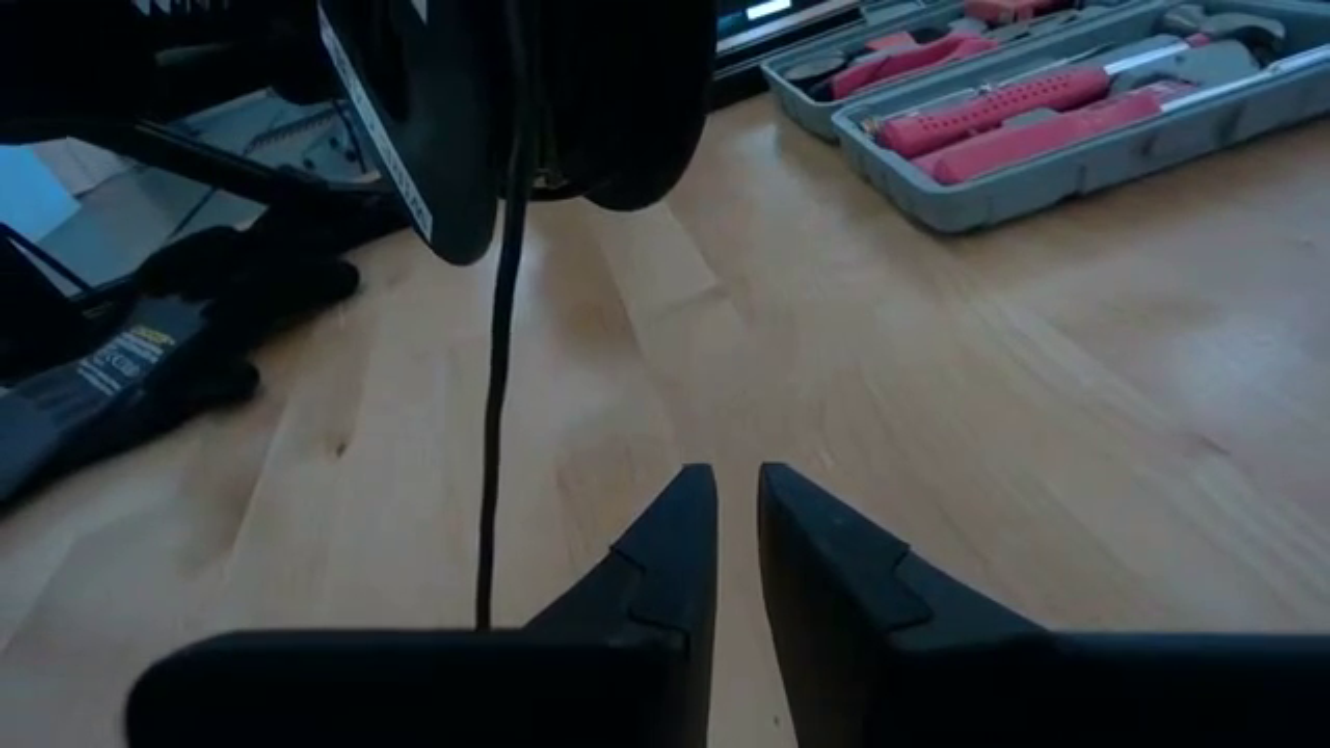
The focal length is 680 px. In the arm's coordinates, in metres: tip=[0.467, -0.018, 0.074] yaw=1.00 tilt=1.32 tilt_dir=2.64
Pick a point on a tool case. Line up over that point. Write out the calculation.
Tool case: pixel (1281, 100)
Where the gripper would land: (811, 721)
Gap right in the image ≈ 0.222 m
Gap up in the image ≈ 0.196 m
Image right, in the arm's axes = (cos(yaw), sin(yaw)) = (cos(1.00), sin(1.00)) = (0.540, 0.841)
Image up, in the arm's axes = (-sin(yaw), cos(yaw)) = (-0.841, 0.540)
Move = gap right × image right + gap up × image up = 0.222 × (0.540, 0.841) + 0.196 × (-0.841, 0.540) = (-0.045, 0.293) m
Goal = tip + move = (0.467, -0.018) + (-0.045, 0.293) = (0.422, 0.275) m
Distance to move = √((-0.045)² + 0.293²) = 0.296 m
Already lined up (within 0.02 m)? 0.296 ≥ 0.02, so no
